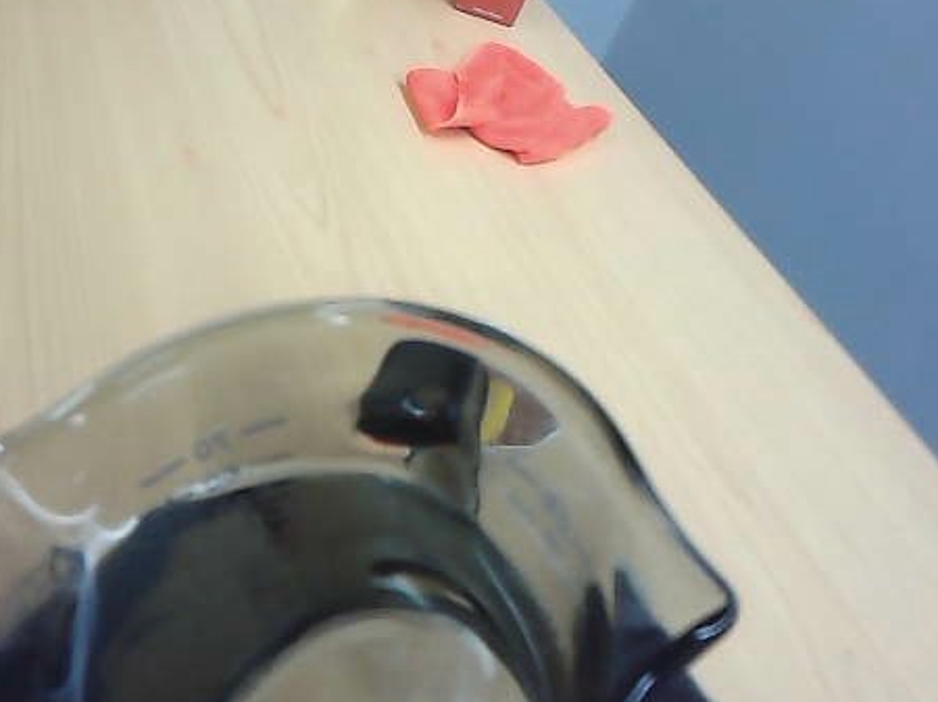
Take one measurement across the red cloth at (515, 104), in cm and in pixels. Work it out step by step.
Actual size ~ 16.4 cm
Endpoints: (413, 70), (599, 133)
Size in the image = sqrt((599 - 413)**2 + (133 - 70)**2) = 196 px
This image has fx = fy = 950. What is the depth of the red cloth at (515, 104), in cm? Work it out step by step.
Distance from the camera = focal length * actual size / size in the image = 950 * 16.4 / 196 = 79.5 cm
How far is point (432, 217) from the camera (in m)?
0.626
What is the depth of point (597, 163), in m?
0.776
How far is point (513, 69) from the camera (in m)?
0.804
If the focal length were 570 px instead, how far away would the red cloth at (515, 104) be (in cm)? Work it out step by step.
Distance from the camera = focal length * actual size / size in the image = 570 * 16.4 / 196 = 47.7 cm
